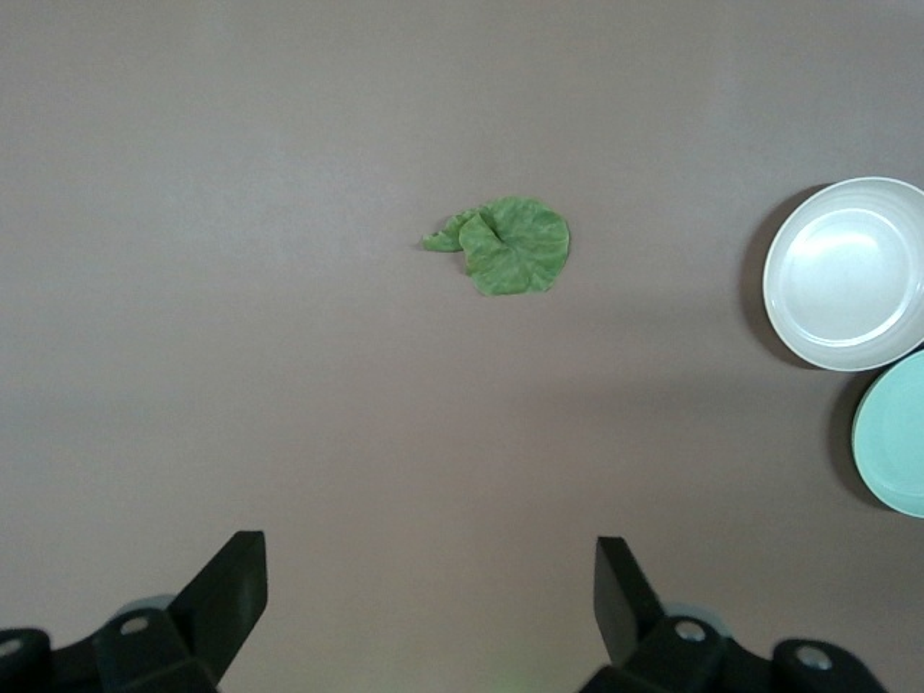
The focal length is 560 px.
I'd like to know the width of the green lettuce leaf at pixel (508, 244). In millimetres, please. roughly 120 millimetres
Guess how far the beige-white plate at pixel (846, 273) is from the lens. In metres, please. The beige-white plate at pixel (846, 273) sits about 0.583 metres away.
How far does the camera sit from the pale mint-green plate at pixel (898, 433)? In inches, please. The pale mint-green plate at pixel (898, 433) sits about 24.1 inches away.
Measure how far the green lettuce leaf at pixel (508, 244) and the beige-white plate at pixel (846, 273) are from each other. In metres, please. I'd say 0.356 metres.
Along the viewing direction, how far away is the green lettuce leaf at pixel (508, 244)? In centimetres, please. It's 58.9 centimetres away.
